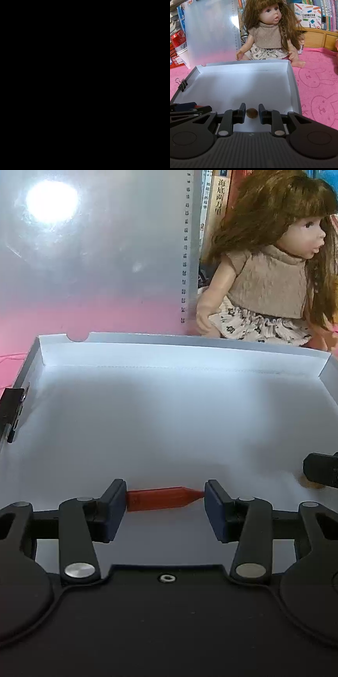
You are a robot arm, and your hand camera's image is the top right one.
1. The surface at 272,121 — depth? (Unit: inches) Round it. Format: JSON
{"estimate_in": 3}
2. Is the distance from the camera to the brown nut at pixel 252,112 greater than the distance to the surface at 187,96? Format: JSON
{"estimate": false}
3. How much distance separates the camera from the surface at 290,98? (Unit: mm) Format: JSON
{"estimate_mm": 191}
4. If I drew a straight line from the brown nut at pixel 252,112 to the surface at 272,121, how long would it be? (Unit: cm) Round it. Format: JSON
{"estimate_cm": 10}
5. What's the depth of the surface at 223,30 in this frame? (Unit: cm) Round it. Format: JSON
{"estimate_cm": 29}
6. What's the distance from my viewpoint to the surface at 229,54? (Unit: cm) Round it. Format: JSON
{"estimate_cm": 32}
